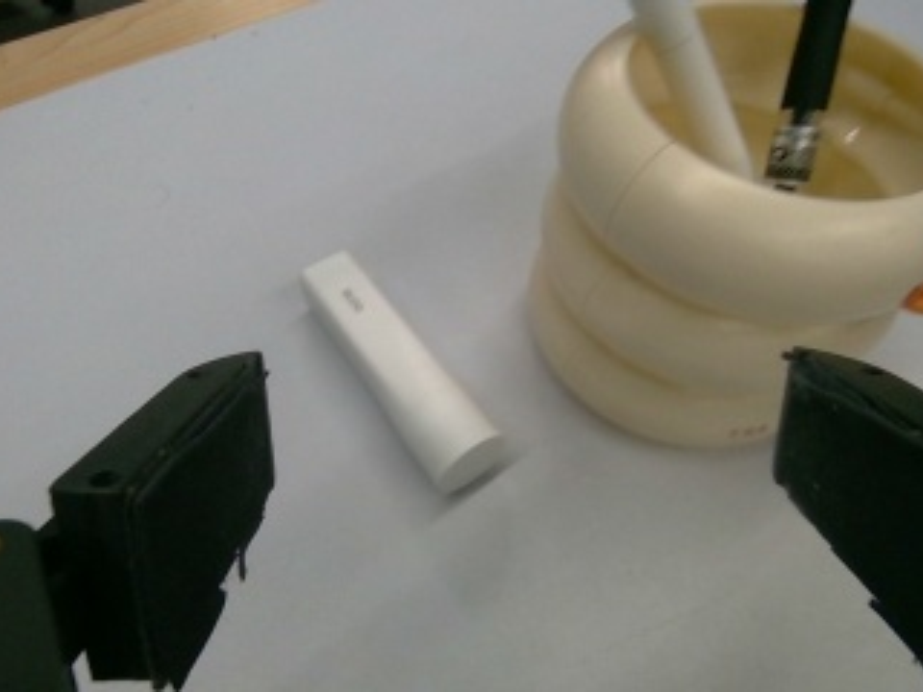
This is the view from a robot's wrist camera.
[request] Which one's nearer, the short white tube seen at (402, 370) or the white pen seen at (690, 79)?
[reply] white pen
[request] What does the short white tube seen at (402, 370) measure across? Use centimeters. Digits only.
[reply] 2.1
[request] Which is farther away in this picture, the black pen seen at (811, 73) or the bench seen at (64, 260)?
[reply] bench
